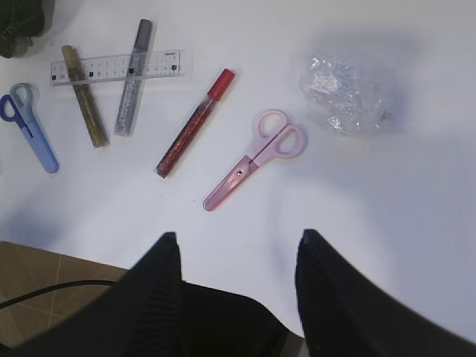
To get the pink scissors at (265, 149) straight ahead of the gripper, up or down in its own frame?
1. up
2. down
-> 2
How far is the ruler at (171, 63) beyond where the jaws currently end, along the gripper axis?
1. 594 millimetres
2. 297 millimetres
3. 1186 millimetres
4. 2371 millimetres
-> 2
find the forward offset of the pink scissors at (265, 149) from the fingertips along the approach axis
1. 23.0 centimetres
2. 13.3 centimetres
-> 1
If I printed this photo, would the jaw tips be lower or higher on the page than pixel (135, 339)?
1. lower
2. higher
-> 2
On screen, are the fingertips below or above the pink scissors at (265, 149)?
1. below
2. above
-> 1
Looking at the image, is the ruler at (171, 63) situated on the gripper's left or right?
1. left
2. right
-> 1
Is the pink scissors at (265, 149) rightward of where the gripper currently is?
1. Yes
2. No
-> 1
